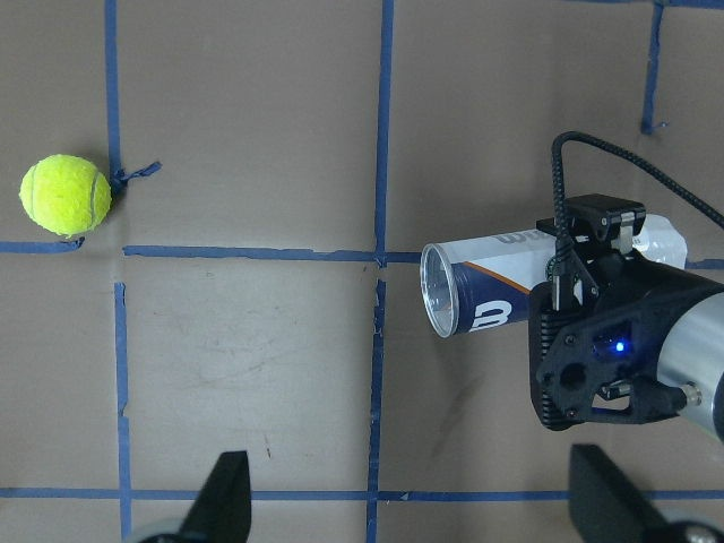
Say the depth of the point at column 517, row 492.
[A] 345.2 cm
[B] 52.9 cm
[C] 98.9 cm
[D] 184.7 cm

B

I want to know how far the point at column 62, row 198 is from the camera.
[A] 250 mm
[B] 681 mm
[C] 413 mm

C

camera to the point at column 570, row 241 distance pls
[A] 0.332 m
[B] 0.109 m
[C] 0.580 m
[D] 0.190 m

A

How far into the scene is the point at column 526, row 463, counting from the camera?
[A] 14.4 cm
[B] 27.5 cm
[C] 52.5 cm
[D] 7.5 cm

C

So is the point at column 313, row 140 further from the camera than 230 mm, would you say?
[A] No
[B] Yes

B

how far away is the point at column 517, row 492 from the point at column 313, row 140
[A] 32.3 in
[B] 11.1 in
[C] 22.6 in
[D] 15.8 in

D

